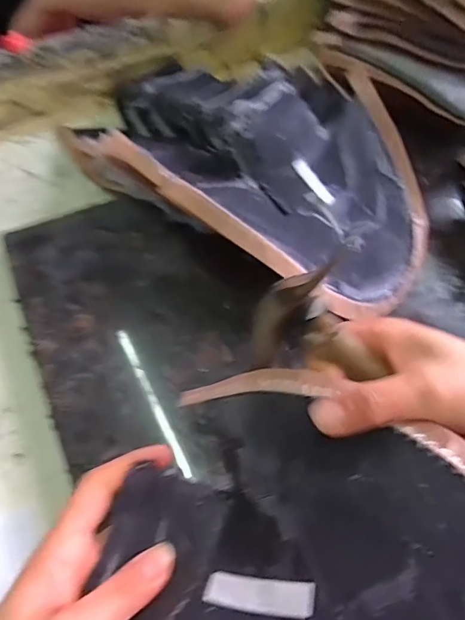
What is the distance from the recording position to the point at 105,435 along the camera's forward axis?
1.115ft

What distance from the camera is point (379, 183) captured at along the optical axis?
41.2 cm

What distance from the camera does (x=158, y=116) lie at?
451 millimetres

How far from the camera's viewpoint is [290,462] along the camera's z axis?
0.229 metres

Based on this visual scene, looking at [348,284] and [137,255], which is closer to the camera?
[348,284]

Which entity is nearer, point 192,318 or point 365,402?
point 365,402

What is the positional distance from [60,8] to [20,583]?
605 millimetres

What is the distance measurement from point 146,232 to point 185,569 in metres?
0.298

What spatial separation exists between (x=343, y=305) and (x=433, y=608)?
0.221 m

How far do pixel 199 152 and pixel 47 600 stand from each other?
35.3 centimetres

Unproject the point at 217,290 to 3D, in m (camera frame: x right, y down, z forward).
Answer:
(-0.014, -0.018, 0.401)

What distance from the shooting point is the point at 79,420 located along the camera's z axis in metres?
0.342

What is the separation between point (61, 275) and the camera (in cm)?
39.6

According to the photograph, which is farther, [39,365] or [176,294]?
[176,294]

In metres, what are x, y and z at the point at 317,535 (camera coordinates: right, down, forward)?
(0.040, 0.106, 0.203)

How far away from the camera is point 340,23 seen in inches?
18.60

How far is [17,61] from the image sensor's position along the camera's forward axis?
44.8 centimetres

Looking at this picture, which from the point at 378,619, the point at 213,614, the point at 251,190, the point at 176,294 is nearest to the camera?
the point at 378,619

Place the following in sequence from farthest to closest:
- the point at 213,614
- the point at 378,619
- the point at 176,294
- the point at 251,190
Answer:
the point at 176,294
the point at 251,190
the point at 213,614
the point at 378,619

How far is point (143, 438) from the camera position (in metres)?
0.341

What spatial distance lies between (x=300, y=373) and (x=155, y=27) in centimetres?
42.9

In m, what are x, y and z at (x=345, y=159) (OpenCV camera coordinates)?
(0.107, -0.142, 0.408)

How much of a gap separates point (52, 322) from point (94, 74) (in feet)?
0.993
